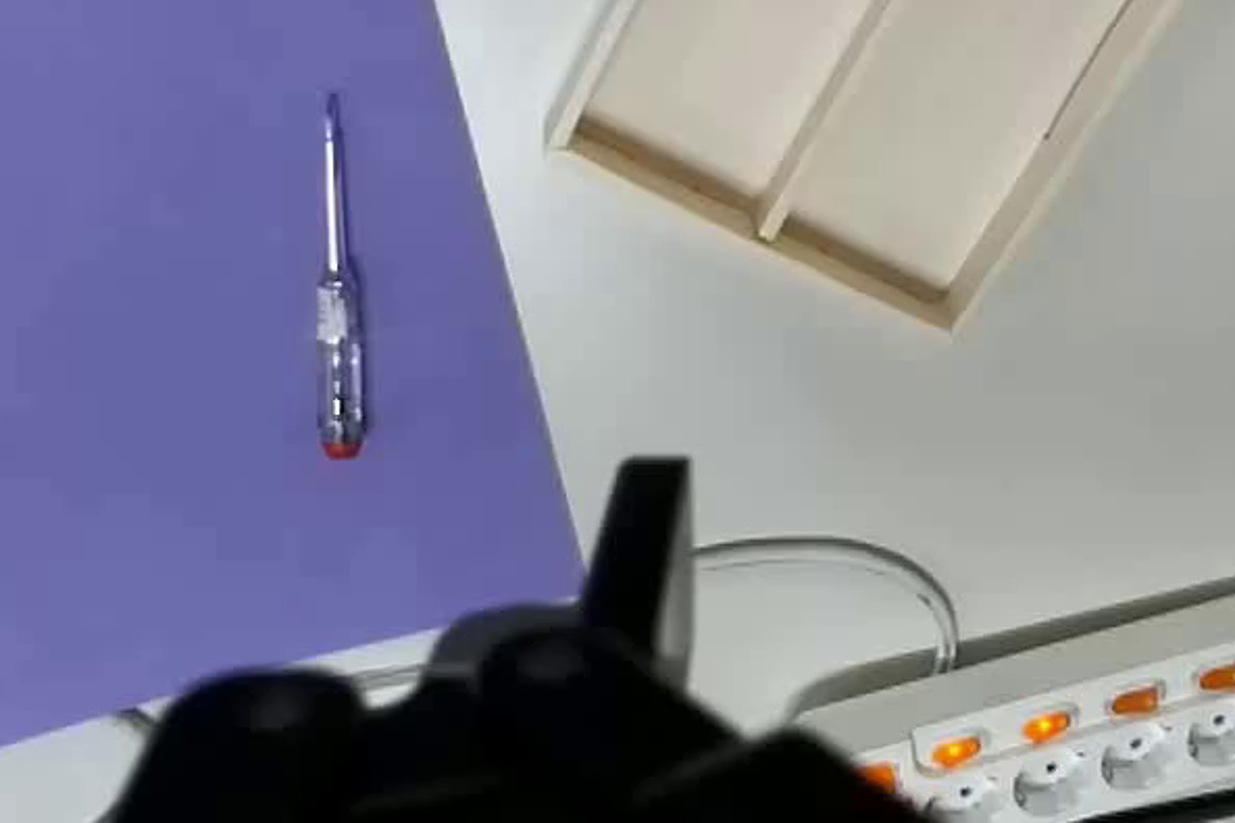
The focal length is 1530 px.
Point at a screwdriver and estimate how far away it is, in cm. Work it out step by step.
Pixel: (340, 305)
Endpoints: (341, 144), (341, 459)
Size in pixels = 459 - 144 = 315 px
Real size ~ 12.6 cm
Distance from the camera = focal length * real size / size in pixels = 1530 * 12.6 / 315 = 61.2 cm
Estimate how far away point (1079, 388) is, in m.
0.661
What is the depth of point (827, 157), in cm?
59.0
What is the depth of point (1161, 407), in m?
0.673
